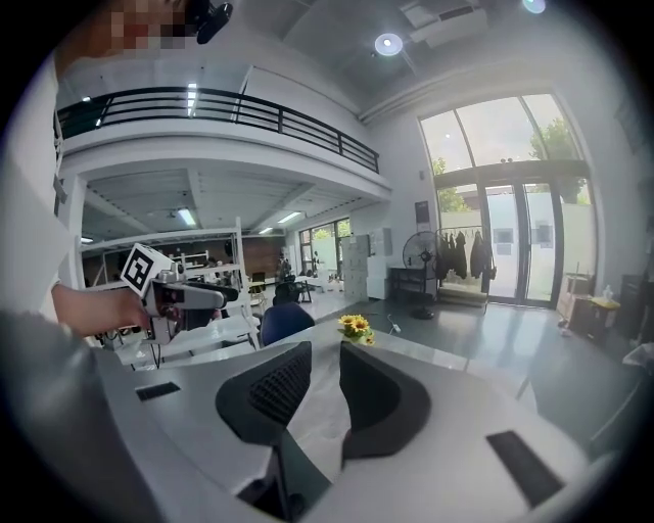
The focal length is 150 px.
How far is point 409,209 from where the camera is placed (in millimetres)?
3246

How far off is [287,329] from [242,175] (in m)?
2.512

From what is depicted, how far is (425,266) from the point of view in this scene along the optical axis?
7.728 feet

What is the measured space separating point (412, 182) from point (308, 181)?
2494mm

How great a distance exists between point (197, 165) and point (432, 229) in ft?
13.643

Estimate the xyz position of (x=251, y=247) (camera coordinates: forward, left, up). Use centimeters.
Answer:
(542.6, 282.5, 65.1)

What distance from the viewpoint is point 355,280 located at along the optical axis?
419.0 centimetres

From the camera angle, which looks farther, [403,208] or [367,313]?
[403,208]

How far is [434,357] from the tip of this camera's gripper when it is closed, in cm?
78.7

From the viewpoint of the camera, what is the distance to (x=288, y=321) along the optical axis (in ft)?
4.019

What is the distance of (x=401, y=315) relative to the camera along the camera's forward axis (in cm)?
262.7

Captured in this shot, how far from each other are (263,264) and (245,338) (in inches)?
147.06

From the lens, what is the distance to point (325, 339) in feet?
2.834

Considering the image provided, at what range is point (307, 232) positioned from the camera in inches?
229.61

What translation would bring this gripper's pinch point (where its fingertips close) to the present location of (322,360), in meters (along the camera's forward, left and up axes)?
(0.575, 0.016, -0.412)

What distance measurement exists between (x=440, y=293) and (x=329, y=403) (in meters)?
3.640

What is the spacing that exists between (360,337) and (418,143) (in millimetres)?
4325

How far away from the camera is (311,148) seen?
6.523ft

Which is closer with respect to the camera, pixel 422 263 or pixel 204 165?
pixel 204 165

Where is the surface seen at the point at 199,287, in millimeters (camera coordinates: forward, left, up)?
(246, 246, -44)

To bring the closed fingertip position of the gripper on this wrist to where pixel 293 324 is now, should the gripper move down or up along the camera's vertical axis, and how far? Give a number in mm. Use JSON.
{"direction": "down", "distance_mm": 447}

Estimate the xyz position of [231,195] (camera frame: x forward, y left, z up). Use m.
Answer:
(2.785, 2.021, 1.470)

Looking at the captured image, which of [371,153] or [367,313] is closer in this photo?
[367,313]

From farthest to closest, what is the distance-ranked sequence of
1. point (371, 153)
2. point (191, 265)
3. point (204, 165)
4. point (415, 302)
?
point (191, 265)
point (371, 153)
point (415, 302)
point (204, 165)

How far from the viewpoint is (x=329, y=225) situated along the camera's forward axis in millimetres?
5497

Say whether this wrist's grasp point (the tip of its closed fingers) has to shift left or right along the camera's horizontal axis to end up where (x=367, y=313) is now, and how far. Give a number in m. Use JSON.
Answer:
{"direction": "right", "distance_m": 0.820}

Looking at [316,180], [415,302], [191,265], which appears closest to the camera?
[316,180]
